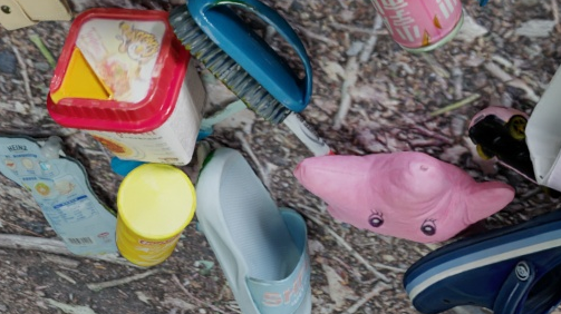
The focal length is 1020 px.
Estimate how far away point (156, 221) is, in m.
0.988
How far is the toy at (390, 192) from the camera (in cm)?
92.0
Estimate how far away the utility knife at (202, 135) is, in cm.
99.9
